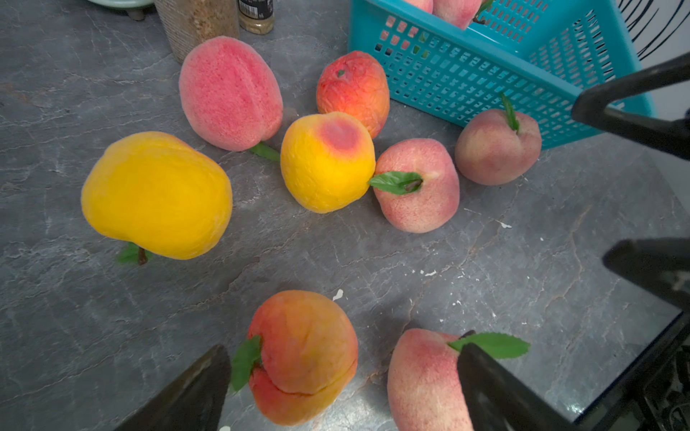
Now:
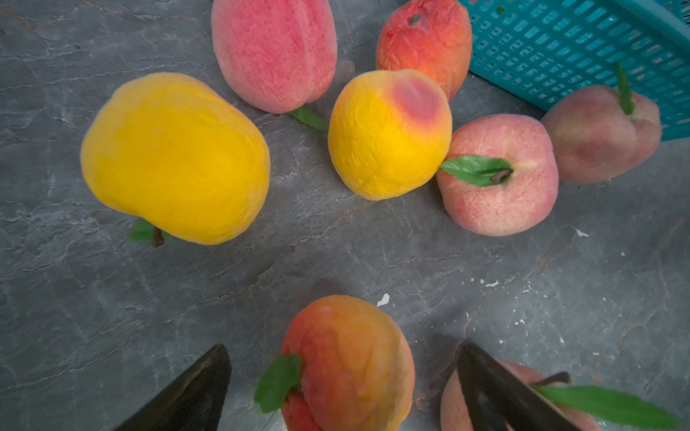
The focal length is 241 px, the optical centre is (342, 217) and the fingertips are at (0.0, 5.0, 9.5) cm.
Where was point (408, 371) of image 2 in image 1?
[346, 339]
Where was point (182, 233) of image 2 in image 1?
[161, 250]
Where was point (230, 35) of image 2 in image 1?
[193, 99]
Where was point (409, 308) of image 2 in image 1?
[360, 300]
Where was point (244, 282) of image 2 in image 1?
[217, 290]
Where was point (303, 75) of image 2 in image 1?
[254, 122]
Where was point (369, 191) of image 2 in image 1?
[315, 206]
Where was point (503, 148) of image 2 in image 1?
[413, 164]
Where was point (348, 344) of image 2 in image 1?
[294, 320]
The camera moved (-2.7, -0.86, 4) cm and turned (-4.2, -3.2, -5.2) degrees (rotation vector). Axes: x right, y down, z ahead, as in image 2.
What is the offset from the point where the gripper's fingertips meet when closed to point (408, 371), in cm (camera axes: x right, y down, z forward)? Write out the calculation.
Match in image 1: (346, 339)
Lens distortion: small
Corrected for the turn = (346, 339) rotated by (4.2, 3.2, 5.2) degrees = (349, 318)
Shift in x = 349 - 408 = -59 px
Pixels from centre = 349 - 342 = 7 px
Depth = (focal length × move right - pixels from centre × move ahead) / shift = (241 × (-2.7) - 7 × 4) / (-59) = (-650.7 - 28) / (-59) = -678.7 / (-59) = 11.5 cm
Right of the camera ≈ 3.1 cm
Down from the camera ≈ 6.9 cm
Offset = (right, down, depth) - fingertips = (3.1, 6.9, 11.5) - (0.0, 5.0, 9.5) = (3.1, 1.9, 2.0) cm
Between the fingers? no
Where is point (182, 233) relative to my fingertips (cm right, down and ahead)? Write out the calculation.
Match in image 1: (161, 250)
Lens distortion: small, but non-square pixels can throw off triangulation
Depth by eye ≈ 10.9 cm
Right of the camera = (x - centre x) × depth / focal length = (182 - 342) × 10.9 / 241 = -7.2 cm
Down from the camera = (y - centre y) × depth / focal length = (233 - 217) × 10.9 / 241 = 0.7 cm
Offset = (right, down, depth) - fingertips = (-7.2, 0.7, 10.9) - (0.0, 5.0, 9.5) = (-7.2, -4.3, 1.4) cm
Between the fingers? no
